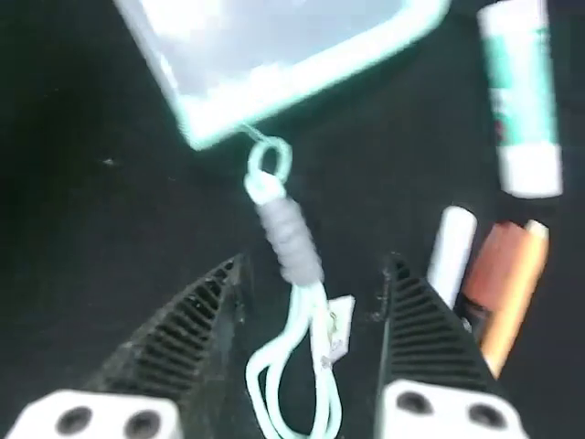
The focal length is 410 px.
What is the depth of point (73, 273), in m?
0.166
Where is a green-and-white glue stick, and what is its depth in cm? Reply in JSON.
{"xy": [523, 101], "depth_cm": 16.8}
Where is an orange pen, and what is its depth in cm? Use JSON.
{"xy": [519, 290], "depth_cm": 18.5}
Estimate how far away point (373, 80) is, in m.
0.171
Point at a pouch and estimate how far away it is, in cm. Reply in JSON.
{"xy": [273, 47], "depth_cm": 16.1}
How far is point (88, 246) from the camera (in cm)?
16.5
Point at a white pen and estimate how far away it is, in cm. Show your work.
Pixel: (450, 243)
Opposite edges: (433, 251), (467, 260)
Size in pixels = √((467 - 433)² + (260 - 251)²) = 35 px
True size ≈ 1.5 cm
Depth = focal length × true size / size in pixels = 410 × 1.5 / 35 = 17.6 cm
